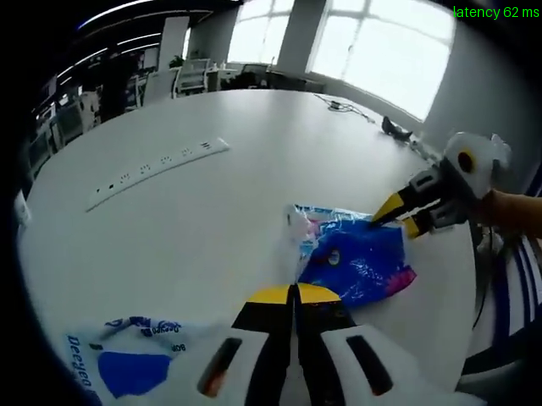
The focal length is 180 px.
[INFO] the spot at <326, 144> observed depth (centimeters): 41.8
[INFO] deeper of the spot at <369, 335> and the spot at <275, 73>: spot at <275, 73>
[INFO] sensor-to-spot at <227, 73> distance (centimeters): 217.6
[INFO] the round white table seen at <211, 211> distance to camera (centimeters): 20.3
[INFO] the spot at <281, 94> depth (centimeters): 81.2
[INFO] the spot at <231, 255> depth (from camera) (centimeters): 17.1
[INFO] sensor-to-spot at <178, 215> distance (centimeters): 18.7
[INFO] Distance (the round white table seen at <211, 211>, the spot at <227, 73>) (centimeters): 308.2
